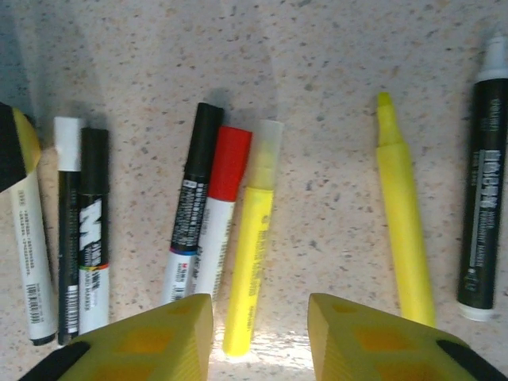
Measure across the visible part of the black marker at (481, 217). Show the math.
Physical size ≈ 13.7 cm
Opposite edges: (474, 320), (495, 35)
Size in the image = √((495 - 474)² + (320 - 35)²) = 286 px
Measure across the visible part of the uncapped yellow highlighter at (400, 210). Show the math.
Physical size ≈ 1.6 cm
Opposite edges: (385, 213), (418, 207)
Size in the image = √((418 - 385)² + (213 - 207)²) = 34 px
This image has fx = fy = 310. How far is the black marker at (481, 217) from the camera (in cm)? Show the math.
Depth = focal length × physical size / size in the image = 310 × 13.7 / 286 = 14.8 cm
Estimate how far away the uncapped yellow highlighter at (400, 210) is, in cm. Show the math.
Depth = focal length × physical size / size in the image = 310 × 1.6 / 34 = 14.6 cm
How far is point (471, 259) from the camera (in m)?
0.147
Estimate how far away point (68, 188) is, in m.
0.179
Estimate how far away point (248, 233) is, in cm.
16.3
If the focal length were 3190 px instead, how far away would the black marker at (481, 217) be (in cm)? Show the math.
Depth = focal length × physical size / size in the image = 3190 × 13.7 / 286 = 152.8 cm
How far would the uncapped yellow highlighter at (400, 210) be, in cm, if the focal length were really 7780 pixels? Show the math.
Depth = focal length × physical size / size in the image = 7780 × 1.6 / 34 = 366.1 cm
